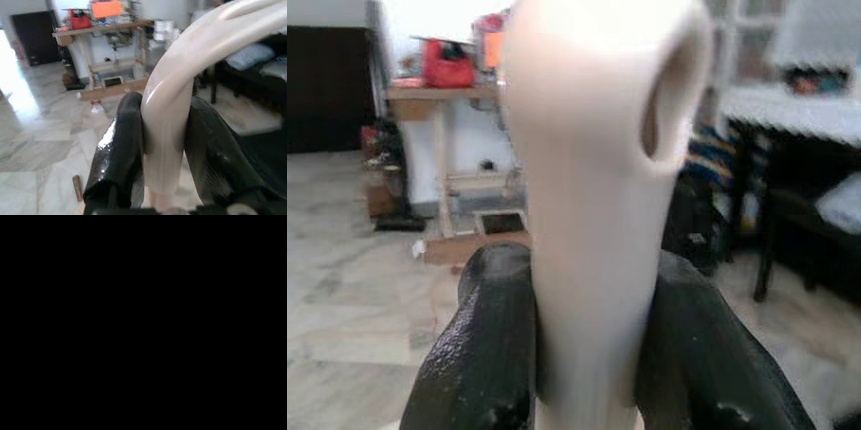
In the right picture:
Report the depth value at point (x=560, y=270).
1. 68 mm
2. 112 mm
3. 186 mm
1. 68 mm
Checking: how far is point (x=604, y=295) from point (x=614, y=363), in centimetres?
1.6 cm
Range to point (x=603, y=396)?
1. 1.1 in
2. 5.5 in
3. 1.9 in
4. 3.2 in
4. 3.2 in
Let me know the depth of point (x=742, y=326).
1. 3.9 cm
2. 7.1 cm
2. 7.1 cm
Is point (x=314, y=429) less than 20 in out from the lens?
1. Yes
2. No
2. No
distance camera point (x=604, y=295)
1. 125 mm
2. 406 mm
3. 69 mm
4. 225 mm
3. 69 mm
